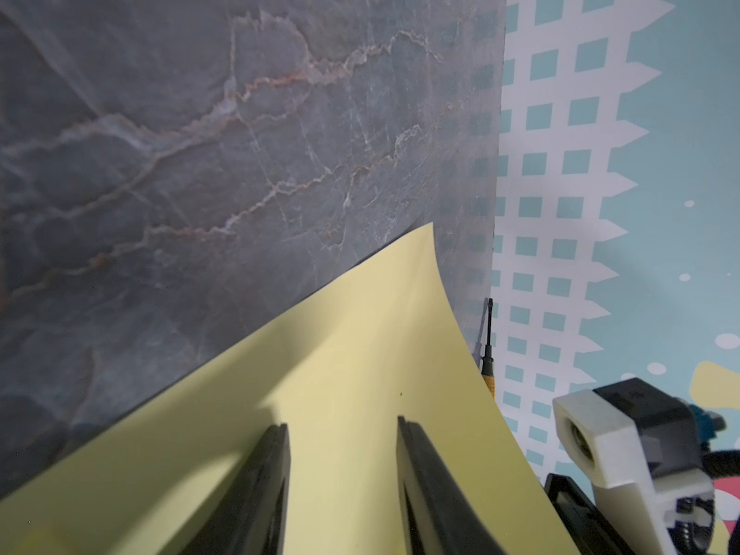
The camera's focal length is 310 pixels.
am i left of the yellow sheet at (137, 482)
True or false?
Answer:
false
